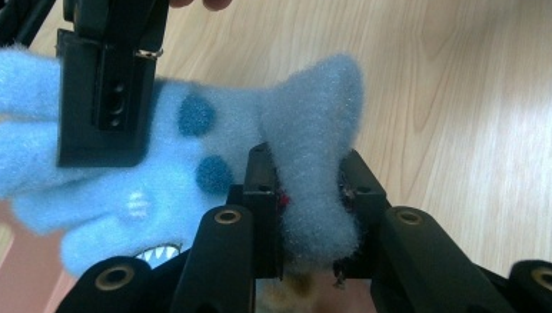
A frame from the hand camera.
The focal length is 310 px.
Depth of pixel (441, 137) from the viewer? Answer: 20.7cm.
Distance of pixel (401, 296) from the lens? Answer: 6.2cm.
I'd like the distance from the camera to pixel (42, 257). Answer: 23.8cm.
